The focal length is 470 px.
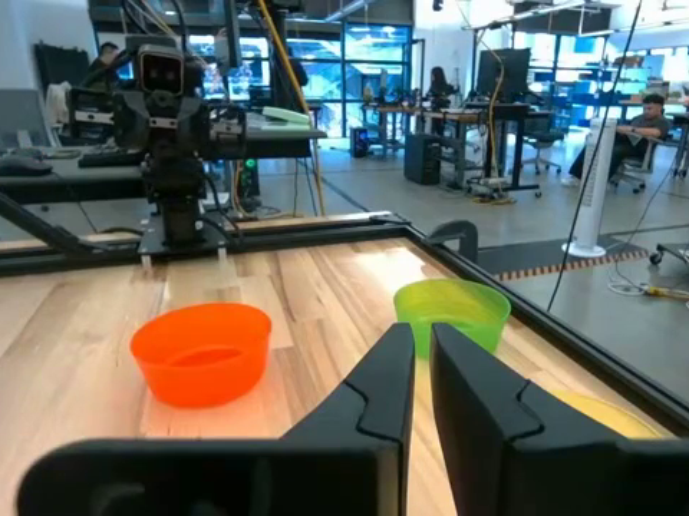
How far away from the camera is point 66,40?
15.516 ft

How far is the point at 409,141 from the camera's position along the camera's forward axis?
496.0cm

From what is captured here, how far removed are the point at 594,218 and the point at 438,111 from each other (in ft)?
7.394

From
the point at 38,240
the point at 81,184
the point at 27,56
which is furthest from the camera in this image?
the point at 27,56

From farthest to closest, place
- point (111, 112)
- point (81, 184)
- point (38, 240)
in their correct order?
1. point (81, 184)
2. point (38, 240)
3. point (111, 112)

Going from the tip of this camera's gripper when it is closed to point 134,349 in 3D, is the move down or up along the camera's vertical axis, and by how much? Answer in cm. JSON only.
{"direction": "down", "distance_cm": 5.6}

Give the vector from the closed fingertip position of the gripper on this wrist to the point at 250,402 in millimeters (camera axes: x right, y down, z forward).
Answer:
(-98, 102, 289)

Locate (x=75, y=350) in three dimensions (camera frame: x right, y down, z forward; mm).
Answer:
(-267, 93, 486)

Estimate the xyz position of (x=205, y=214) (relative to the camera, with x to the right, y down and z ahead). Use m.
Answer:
(-0.230, -0.073, 0.805)

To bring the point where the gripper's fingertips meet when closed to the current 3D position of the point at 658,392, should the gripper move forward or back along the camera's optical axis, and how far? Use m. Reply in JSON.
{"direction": "forward", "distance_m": 0.255}

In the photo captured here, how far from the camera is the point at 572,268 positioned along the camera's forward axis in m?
2.792

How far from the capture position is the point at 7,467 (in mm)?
338

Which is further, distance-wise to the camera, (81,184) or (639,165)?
(639,165)

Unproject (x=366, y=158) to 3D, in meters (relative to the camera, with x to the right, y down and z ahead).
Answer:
(0.291, -1.230, 5.768)

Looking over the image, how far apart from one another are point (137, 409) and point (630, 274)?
2972 mm

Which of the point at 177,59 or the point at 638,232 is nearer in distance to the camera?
the point at 177,59

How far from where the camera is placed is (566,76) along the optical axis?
472.0 centimetres

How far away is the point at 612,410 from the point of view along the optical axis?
1.198ft

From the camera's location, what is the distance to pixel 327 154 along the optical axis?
18.828 feet

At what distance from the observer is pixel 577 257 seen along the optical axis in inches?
114.71

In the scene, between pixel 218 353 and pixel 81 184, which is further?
pixel 81 184

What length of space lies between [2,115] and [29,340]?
4680 mm

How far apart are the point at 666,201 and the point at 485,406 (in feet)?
16.417

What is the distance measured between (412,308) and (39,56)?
5508 millimetres

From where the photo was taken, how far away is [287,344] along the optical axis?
48.6 centimetres

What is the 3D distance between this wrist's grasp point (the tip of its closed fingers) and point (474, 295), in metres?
0.417

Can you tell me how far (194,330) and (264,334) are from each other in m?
0.086
